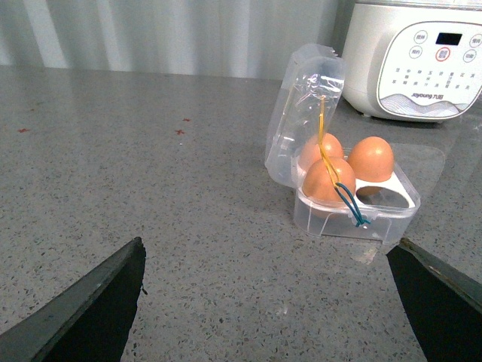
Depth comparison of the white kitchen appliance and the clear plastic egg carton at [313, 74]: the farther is the white kitchen appliance.
